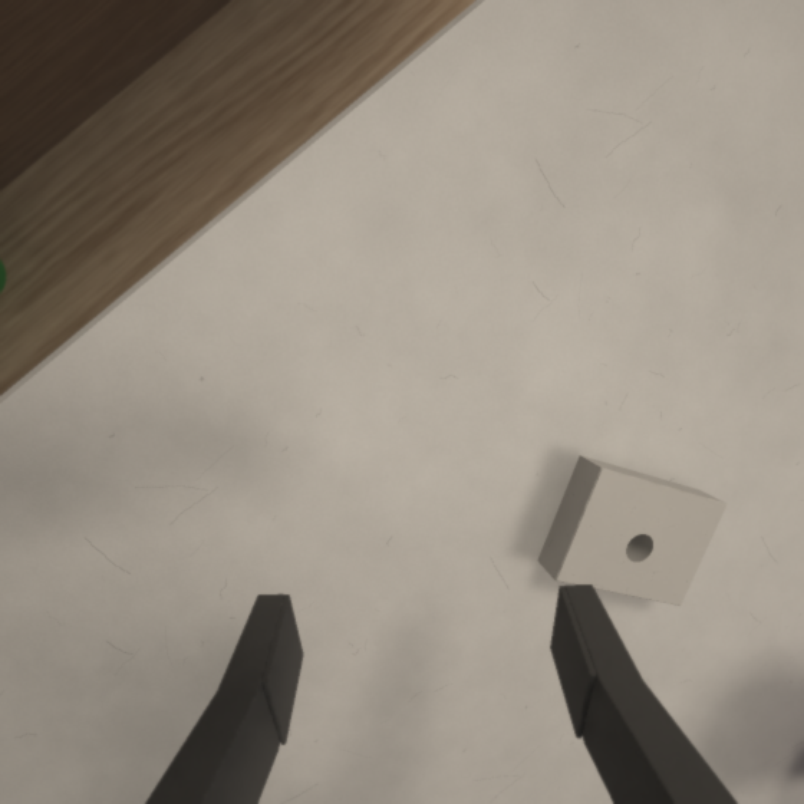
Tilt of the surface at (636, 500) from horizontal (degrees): 0°
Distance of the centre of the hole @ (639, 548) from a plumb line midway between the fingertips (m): 0.105 meters
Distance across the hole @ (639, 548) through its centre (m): 0.013 meters
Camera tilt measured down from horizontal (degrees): 73°
